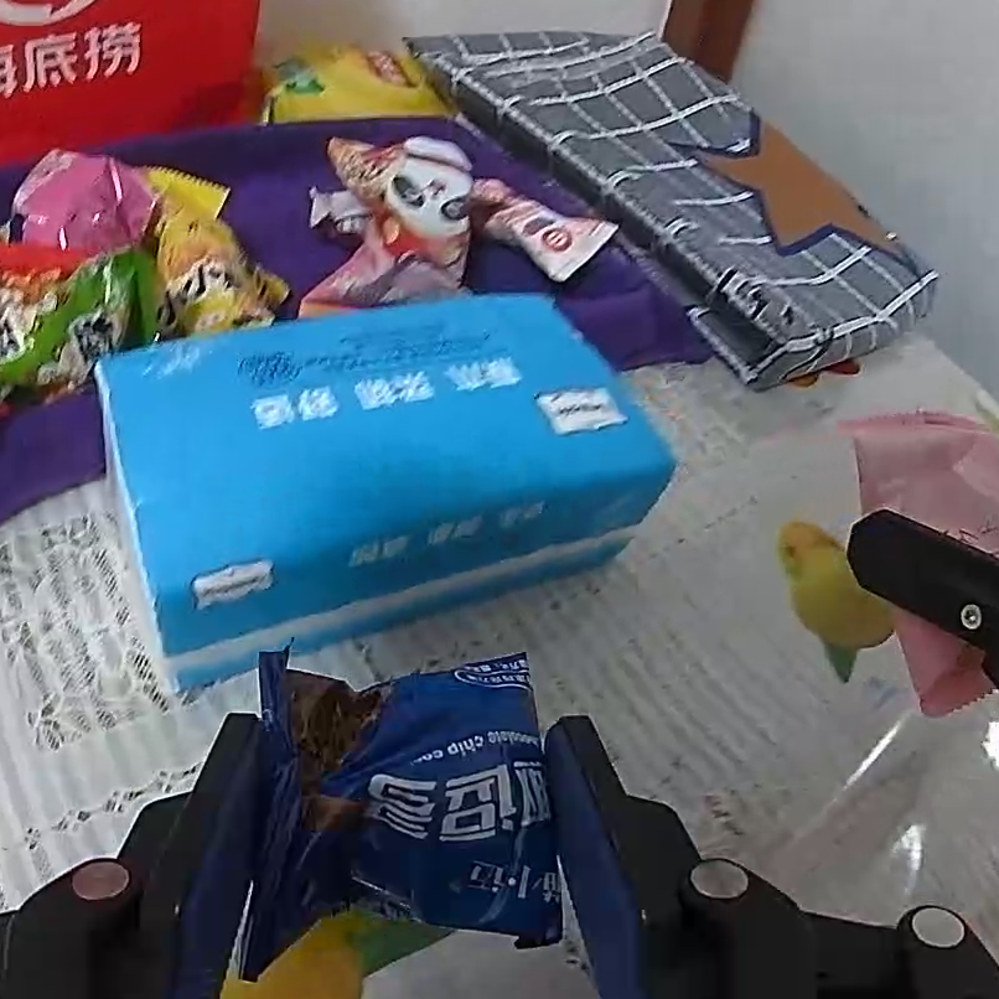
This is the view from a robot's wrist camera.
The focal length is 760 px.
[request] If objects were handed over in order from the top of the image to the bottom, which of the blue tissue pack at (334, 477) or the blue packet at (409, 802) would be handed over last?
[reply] the blue packet
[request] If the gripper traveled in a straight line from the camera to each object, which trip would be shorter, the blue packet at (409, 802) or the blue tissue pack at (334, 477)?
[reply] the blue packet
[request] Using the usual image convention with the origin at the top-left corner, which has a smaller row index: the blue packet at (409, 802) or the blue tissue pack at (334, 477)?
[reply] the blue tissue pack
